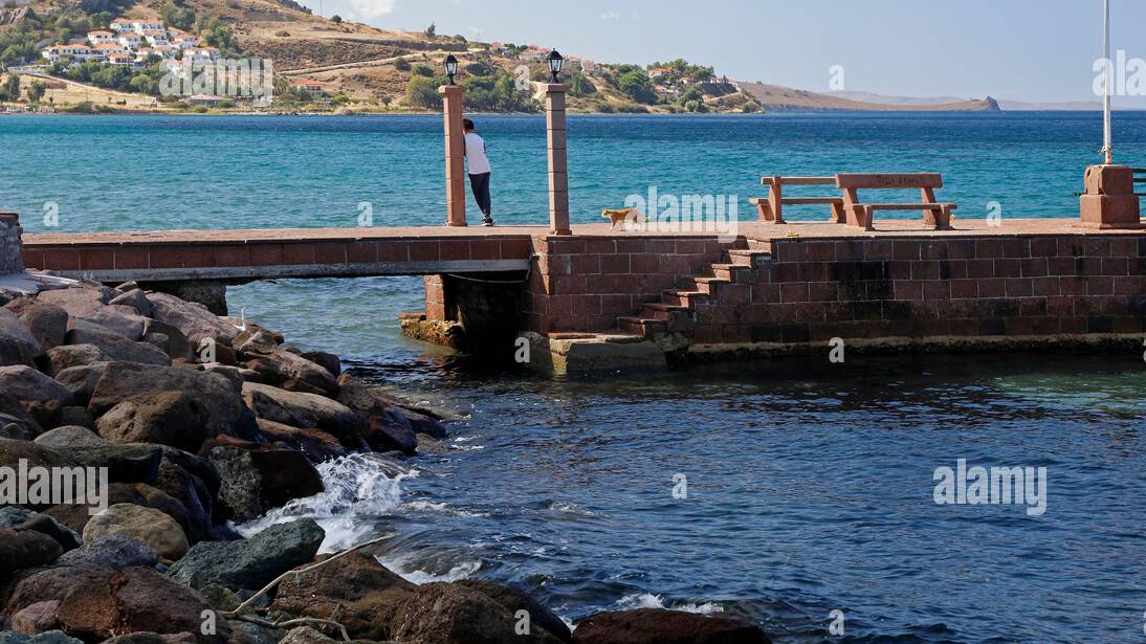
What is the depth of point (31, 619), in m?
7.75
